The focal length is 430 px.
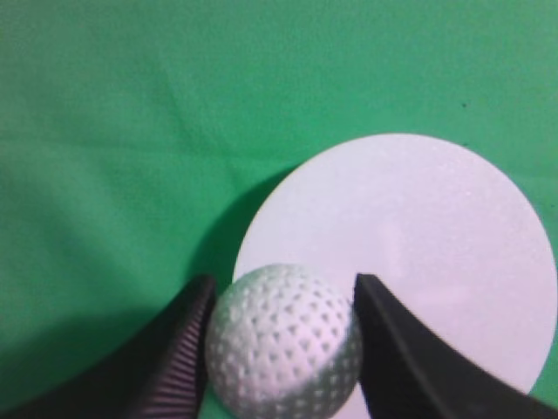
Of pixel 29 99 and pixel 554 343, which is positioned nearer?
pixel 554 343

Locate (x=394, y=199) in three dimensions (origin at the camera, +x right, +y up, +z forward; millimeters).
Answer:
(44, -2, 165)

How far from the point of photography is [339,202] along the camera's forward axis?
0.165 metres

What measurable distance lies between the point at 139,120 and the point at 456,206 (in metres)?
0.135

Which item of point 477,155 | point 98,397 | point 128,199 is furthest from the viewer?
point 128,199

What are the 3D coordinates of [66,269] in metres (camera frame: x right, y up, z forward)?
(-0.090, -0.031, 0.184)

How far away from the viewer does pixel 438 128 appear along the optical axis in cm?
17.4

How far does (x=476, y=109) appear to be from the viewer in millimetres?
174

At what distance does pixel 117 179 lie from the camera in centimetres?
18.5

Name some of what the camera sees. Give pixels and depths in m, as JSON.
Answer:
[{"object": "green table cloth", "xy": [132, 131], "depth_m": 0.186}, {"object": "round white plate", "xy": [418, 236], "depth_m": 0.165}, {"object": "white dimpled ball", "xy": [283, 339], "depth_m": 0.096}]

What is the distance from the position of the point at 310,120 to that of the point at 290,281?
0.093 m

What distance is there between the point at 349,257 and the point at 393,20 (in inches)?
3.92

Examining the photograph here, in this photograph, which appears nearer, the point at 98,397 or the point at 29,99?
the point at 98,397

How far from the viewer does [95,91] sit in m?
0.189

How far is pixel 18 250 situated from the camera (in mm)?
186

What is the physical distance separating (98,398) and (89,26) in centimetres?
17.5

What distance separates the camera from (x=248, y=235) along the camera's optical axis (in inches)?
6.38

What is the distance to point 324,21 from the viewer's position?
18.2 cm
